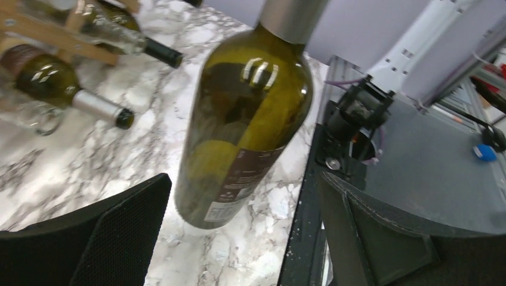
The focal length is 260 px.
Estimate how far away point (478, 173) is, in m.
0.662
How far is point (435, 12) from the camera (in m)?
0.380
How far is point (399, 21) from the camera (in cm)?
64.1
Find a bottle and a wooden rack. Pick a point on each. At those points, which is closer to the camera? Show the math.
Bottle: at (252, 103), depth ≈ 14.2 cm
Wooden rack: at (53, 35), depth ≈ 32.3 cm
Depths: 14.2 < 32.3
Closer to the camera: bottle
